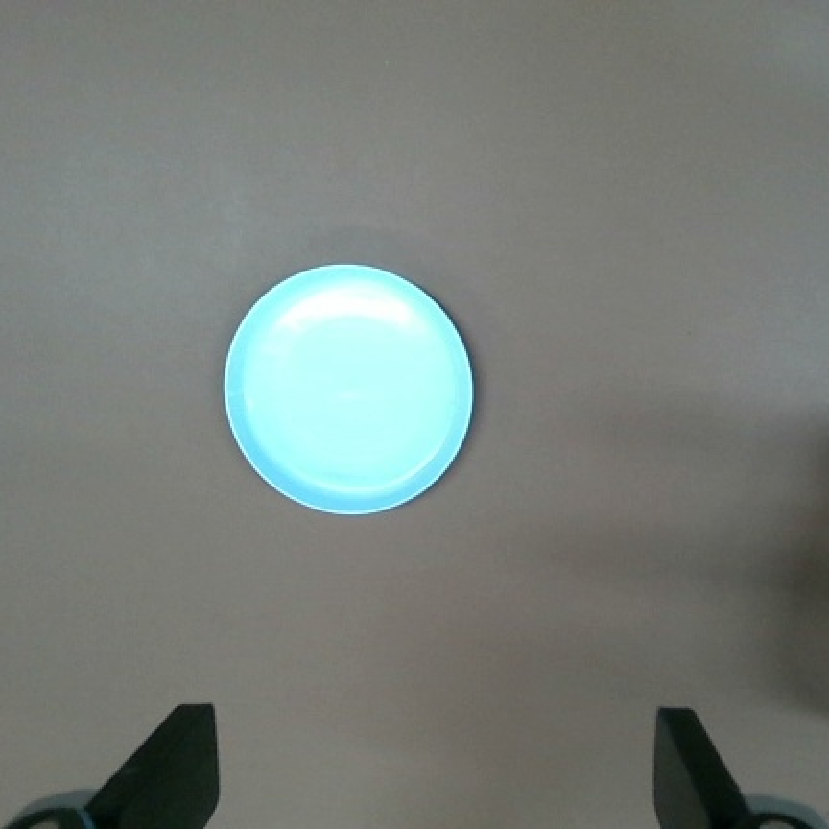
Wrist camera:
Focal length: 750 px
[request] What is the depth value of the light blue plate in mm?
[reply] Estimated at 562mm.
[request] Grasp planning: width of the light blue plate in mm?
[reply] Close to 186mm.
